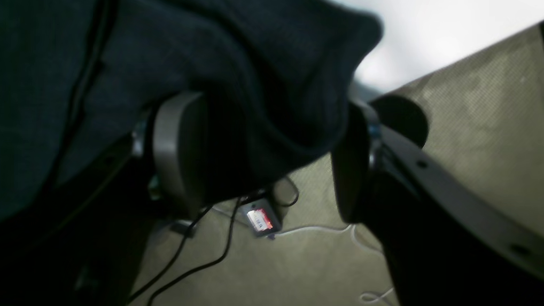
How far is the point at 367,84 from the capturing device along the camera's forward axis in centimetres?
13.4

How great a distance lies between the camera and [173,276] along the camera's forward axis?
44.38 inches

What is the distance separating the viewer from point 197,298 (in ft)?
3.805

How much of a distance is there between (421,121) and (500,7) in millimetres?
746

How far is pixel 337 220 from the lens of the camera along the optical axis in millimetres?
959

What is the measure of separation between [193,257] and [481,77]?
105.9 centimetres

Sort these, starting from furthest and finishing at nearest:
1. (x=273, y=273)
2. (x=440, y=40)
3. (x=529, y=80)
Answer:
1. (x=273, y=273)
2. (x=529, y=80)
3. (x=440, y=40)

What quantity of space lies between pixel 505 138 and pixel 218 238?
36.29 inches

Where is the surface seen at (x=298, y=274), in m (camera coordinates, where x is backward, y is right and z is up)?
(-1.062, 0.095, -0.430)

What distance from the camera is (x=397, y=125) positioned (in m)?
0.805

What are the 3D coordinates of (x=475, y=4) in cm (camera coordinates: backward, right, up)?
(-11.7, 8.2, 6.0)

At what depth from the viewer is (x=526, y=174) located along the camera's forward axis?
32.99 inches

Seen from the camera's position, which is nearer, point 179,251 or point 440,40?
point 440,40

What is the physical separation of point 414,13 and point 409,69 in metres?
0.023

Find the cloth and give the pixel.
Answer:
(270, 82)

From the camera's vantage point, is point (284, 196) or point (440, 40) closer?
point (440, 40)

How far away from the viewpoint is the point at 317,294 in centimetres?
109.1

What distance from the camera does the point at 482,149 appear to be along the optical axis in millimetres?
824
